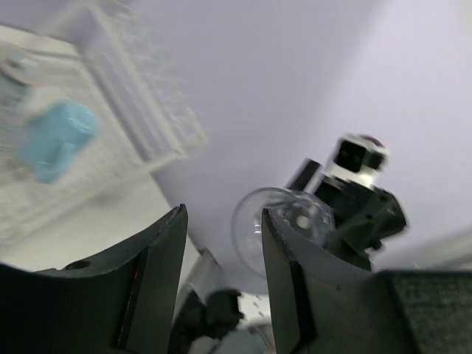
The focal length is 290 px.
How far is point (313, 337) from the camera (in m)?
0.062
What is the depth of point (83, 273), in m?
0.061
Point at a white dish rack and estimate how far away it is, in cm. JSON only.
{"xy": [150, 125], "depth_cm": 83.7}
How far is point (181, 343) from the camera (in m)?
0.617
